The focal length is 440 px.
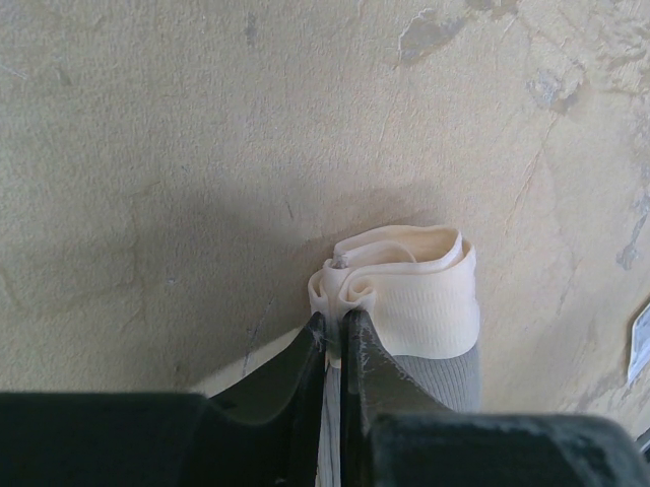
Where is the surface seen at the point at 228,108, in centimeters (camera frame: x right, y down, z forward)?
(-2.6, -3.7, 12.1)

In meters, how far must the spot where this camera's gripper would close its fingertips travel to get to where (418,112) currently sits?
0.080

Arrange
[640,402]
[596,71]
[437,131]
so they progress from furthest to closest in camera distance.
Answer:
[640,402] → [596,71] → [437,131]

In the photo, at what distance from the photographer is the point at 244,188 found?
5.14 inches

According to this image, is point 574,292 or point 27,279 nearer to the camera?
point 27,279

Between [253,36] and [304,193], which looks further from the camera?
[304,193]

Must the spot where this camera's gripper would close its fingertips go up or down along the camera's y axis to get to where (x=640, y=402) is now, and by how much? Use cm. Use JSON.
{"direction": "down", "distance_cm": 13.7}

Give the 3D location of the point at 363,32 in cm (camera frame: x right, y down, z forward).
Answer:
(1.2, -6.6, 13.6)

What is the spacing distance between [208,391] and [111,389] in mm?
29

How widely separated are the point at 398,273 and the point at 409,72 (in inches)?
2.74

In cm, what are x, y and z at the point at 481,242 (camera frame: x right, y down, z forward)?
(7.3, 0.0, 19.7)

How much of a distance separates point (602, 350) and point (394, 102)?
0.285 m

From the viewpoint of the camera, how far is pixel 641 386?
401 millimetres

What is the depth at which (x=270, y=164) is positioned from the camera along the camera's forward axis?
13.2cm

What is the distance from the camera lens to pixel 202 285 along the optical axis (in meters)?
0.132

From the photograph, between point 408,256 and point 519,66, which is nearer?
point 408,256

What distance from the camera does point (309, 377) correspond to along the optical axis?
0.095 m

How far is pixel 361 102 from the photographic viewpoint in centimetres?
14.3

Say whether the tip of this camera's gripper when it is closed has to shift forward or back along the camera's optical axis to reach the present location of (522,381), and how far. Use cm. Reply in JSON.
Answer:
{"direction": "forward", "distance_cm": 11.1}

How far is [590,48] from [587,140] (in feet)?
0.154

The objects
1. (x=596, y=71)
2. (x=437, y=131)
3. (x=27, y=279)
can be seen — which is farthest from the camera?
(x=596, y=71)

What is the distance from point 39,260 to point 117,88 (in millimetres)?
45

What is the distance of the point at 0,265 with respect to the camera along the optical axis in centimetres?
10.6

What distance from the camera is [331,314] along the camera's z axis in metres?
0.146

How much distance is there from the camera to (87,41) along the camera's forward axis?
10.2 cm

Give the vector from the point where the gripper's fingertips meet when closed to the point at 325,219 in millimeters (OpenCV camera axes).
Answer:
(-6, -34, 0)

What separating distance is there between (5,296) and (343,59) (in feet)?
0.358
